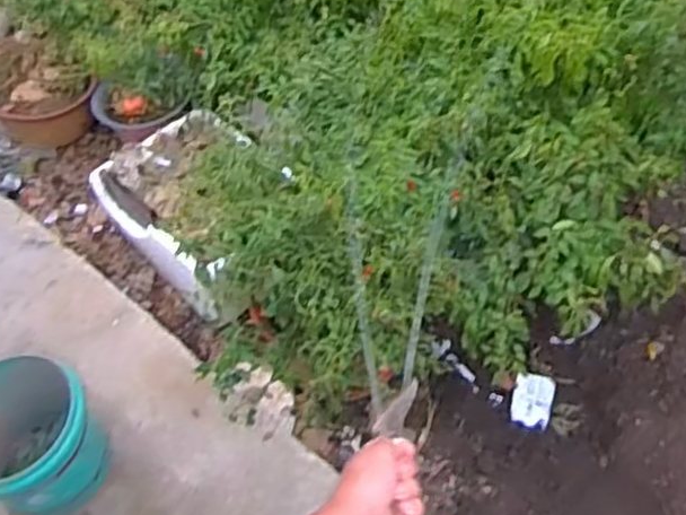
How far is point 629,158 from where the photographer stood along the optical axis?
4.982 feet

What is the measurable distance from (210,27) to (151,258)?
68.4 centimetres

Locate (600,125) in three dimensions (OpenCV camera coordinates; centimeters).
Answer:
(53.9, -27.6, 150.4)

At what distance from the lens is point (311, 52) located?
6.699ft

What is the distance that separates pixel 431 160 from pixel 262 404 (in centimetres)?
73.5

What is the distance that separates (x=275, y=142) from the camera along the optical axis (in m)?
1.696

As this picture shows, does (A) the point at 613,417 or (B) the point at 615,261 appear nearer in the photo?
(B) the point at 615,261

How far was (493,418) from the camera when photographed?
1.893 m

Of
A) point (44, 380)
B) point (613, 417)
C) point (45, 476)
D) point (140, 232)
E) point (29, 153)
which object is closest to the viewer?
point (45, 476)

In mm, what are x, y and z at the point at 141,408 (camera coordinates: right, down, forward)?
(-461, 337, 1780)

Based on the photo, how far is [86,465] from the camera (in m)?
1.654

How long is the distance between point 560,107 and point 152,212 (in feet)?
3.604

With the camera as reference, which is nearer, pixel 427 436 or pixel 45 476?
pixel 45 476

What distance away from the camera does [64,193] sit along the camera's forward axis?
239.3cm

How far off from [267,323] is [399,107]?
2.149ft

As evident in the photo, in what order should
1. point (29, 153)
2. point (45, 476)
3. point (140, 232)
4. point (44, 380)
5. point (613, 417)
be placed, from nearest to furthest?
1. point (45, 476)
2. point (44, 380)
3. point (613, 417)
4. point (140, 232)
5. point (29, 153)

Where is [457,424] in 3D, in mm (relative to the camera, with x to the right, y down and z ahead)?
(287, 405, 1901)

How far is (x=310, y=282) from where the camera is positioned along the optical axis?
1539mm

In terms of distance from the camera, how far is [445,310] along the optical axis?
159.2cm

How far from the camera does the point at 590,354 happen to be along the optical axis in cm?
197.9

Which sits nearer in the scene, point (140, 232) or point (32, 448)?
point (32, 448)

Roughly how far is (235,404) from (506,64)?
96.0 cm

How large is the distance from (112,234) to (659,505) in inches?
63.13
